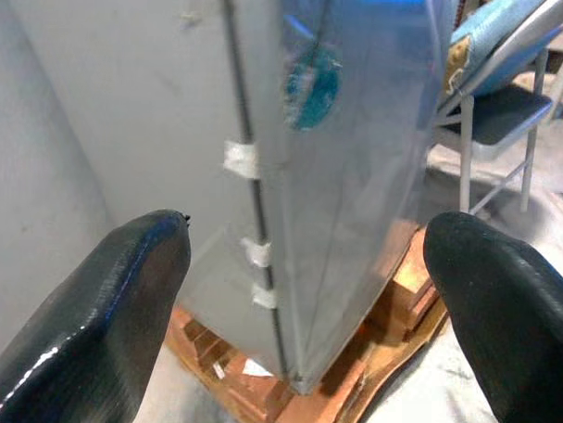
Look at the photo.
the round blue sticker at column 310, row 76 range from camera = 12 inches.
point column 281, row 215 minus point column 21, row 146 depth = -10 inches.
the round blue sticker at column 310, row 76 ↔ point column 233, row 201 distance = 6 inches.
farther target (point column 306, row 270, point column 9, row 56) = Point column 9, row 56.
